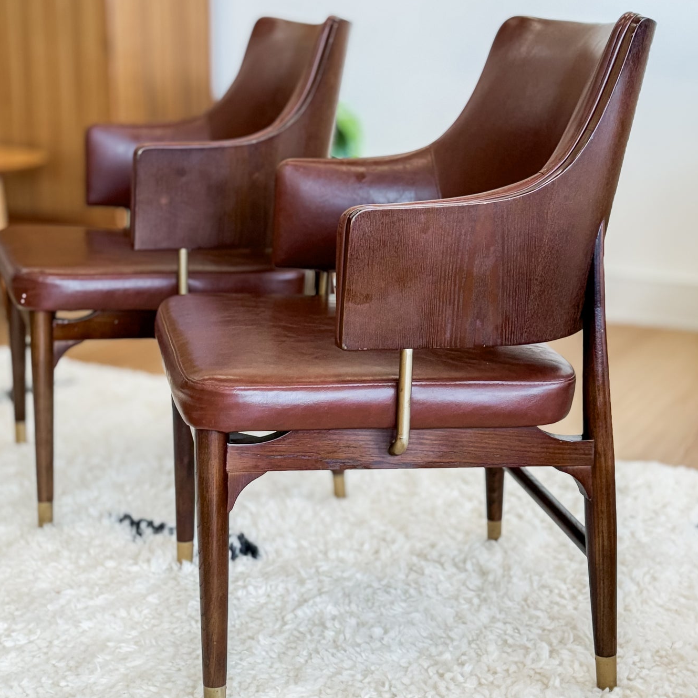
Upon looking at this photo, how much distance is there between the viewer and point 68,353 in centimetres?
253

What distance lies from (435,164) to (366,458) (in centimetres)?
54

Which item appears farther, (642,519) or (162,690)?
(642,519)

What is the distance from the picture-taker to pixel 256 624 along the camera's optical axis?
48.9 inches

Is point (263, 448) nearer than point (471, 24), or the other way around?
point (263, 448)

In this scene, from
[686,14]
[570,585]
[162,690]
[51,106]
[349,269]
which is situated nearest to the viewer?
[349,269]

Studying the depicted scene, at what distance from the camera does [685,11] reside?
2.75m

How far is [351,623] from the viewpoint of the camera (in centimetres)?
125

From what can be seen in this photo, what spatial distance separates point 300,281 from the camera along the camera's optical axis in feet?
4.97

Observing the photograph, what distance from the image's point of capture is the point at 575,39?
1180mm

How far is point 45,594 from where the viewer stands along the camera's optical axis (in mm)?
1305

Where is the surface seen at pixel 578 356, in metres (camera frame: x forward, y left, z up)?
(2.58, -0.65, -0.02)

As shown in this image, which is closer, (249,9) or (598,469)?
(598,469)

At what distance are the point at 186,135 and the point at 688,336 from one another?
1759 mm

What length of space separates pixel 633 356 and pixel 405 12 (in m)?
1.42

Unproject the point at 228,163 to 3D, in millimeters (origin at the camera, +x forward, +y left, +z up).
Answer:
(1469, 193, 296)

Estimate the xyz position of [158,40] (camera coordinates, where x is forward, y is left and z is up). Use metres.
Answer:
(3.27, 0.68, 1.10)

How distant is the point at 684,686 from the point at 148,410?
4.31 feet

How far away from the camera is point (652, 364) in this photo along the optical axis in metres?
2.58

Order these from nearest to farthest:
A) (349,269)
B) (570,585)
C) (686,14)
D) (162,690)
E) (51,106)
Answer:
(349,269) < (162,690) < (570,585) < (686,14) < (51,106)

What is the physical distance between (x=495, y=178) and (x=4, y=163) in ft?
7.55

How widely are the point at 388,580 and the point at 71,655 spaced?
18.1 inches

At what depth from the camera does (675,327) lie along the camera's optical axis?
9.82 feet
